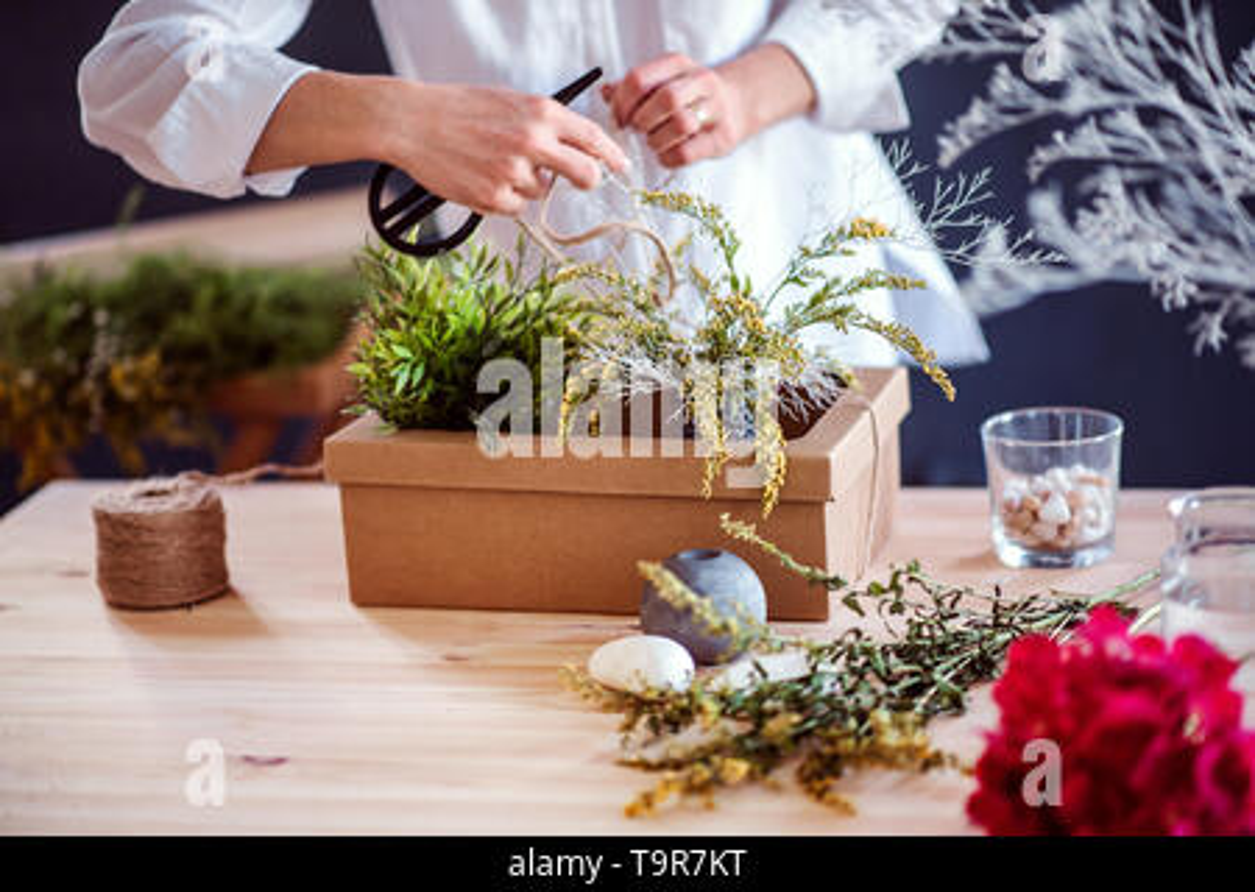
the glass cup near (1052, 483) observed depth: 127.9 cm
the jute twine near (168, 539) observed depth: 131.1 cm
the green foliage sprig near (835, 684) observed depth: 112.7 cm
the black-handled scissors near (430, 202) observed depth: 134.6 cm
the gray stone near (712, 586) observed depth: 117.5 cm
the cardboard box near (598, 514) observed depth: 127.6 cm
